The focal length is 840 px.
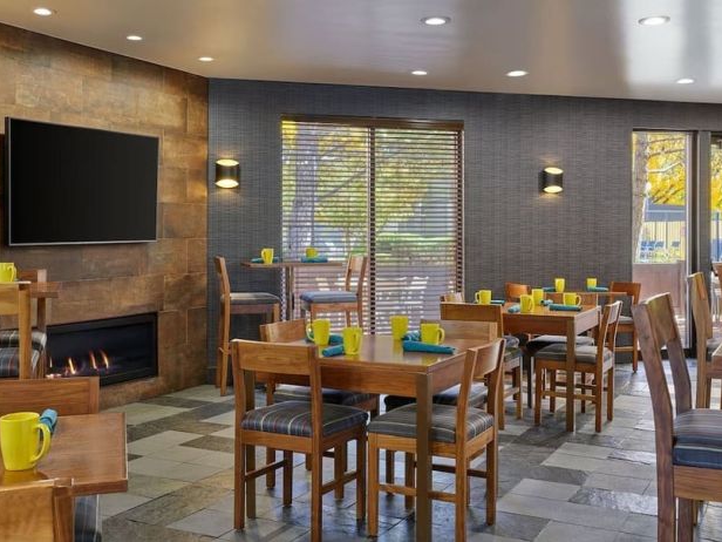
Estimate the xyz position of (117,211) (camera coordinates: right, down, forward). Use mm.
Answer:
(-1862, -453, 6420)

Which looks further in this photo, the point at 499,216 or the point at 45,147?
the point at 499,216

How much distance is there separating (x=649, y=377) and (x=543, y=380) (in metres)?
3.32

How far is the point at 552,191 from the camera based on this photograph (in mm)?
8445

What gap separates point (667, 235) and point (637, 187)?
63cm

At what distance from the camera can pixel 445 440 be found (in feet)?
10.8

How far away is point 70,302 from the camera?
607 centimetres

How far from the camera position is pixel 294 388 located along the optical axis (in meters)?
4.31

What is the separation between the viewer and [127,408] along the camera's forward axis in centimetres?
634

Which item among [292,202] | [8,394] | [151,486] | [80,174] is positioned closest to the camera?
[8,394]

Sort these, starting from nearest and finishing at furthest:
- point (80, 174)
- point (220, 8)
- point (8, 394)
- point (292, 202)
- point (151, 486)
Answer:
point (8, 394)
point (151, 486)
point (220, 8)
point (80, 174)
point (292, 202)

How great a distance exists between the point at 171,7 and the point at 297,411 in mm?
2819

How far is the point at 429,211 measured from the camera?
8251 mm

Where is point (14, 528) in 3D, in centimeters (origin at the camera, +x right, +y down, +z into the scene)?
(-52, 39, 127)

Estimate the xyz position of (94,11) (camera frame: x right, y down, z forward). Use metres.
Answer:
(-1.64, -1.59, 5.15)

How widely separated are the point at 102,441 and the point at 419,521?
158cm

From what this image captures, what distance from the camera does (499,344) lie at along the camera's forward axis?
11.7 ft

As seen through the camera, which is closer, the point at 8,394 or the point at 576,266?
the point at 8,394

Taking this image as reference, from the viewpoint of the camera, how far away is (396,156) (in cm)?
809

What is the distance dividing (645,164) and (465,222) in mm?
2205

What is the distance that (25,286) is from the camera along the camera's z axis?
370 centimetres

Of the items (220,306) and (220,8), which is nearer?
(220,8)

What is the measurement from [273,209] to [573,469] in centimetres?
382
